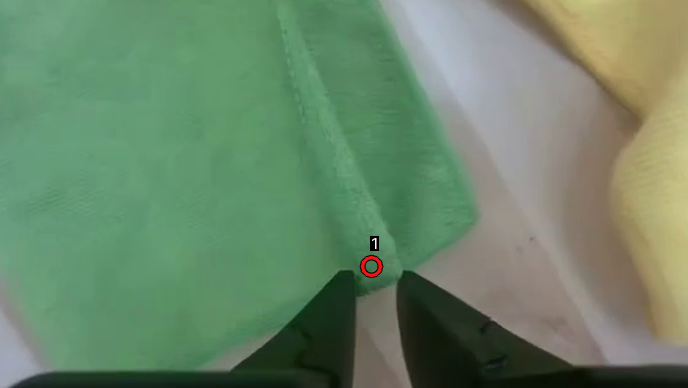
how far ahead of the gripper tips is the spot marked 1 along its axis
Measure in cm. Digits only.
3.0
